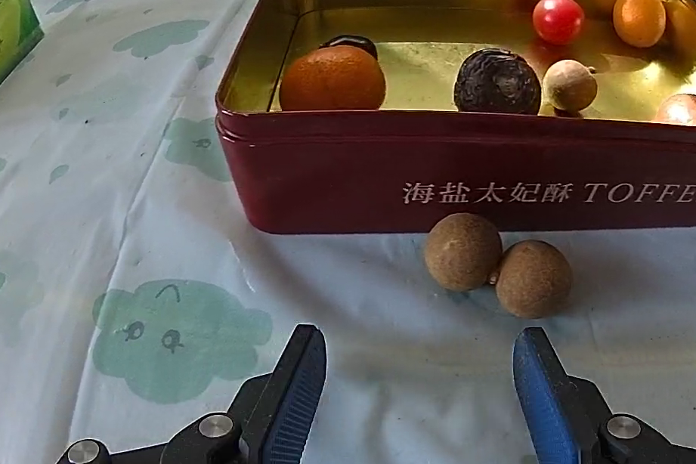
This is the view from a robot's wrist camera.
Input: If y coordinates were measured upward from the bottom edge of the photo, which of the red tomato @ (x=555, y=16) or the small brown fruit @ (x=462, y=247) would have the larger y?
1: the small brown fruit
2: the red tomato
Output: 2
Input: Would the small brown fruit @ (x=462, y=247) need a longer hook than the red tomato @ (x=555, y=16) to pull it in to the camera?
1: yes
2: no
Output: 2
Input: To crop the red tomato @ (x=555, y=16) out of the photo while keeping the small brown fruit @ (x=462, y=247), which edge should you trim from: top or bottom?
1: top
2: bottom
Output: 1
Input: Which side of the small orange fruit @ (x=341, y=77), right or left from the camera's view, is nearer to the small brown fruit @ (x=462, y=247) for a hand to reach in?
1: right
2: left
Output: 1
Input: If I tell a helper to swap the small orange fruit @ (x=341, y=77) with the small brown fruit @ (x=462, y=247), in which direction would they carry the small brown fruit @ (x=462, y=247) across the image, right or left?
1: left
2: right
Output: 1
